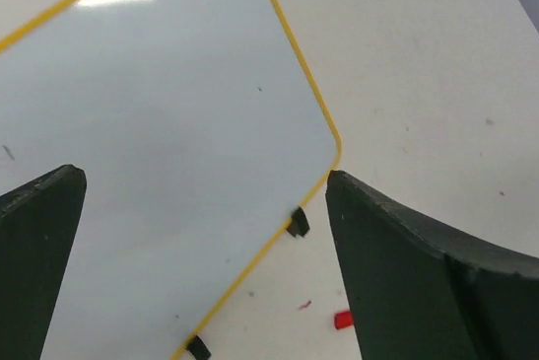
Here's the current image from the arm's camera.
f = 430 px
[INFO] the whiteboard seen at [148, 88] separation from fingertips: 6.8 in
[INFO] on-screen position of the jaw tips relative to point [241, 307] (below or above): above
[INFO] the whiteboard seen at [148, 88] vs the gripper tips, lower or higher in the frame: higher
